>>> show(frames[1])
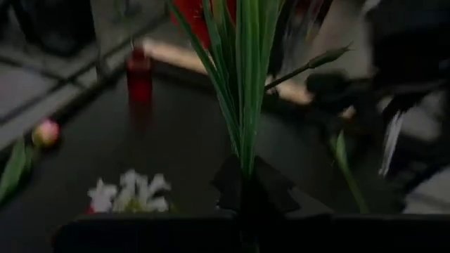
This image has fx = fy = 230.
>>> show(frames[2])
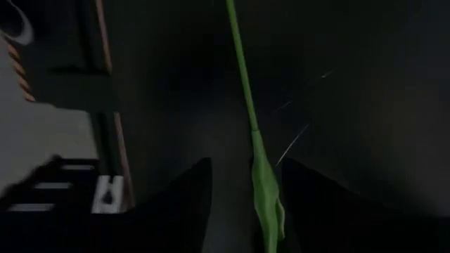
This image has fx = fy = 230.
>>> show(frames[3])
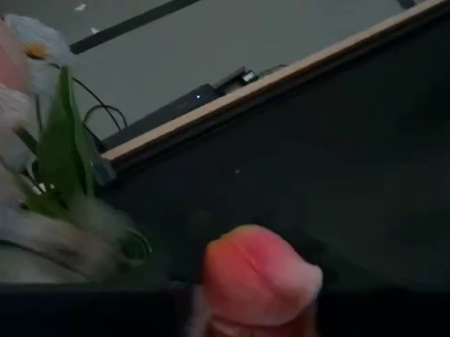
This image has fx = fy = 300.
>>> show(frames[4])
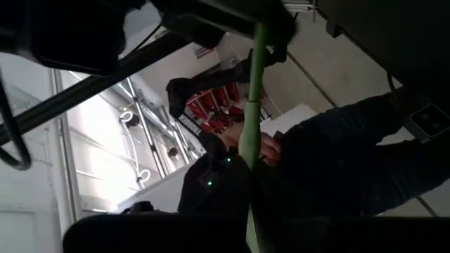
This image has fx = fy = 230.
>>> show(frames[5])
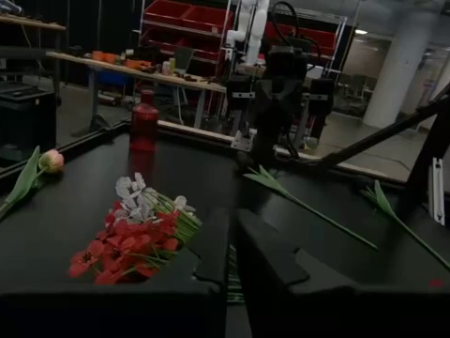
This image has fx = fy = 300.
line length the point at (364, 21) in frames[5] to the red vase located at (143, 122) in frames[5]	213.0in
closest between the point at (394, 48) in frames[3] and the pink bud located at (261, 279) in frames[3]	The pink bud located at (261, 279) in frames[3]
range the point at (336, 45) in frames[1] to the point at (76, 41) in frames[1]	141.1in
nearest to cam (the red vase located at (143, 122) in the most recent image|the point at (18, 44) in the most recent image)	The red vase located at (143, 122) in the most recent image
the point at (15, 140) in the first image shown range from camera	15.7in
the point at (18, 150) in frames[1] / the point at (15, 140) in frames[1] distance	2.2in
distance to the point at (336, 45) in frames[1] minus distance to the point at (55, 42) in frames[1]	64.9in
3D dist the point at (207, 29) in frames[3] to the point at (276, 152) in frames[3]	51.6in
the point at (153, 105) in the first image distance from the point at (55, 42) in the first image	83.1in
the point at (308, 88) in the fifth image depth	23.3in
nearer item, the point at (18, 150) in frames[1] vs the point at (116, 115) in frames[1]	The point at (18, 150) in frames[1]
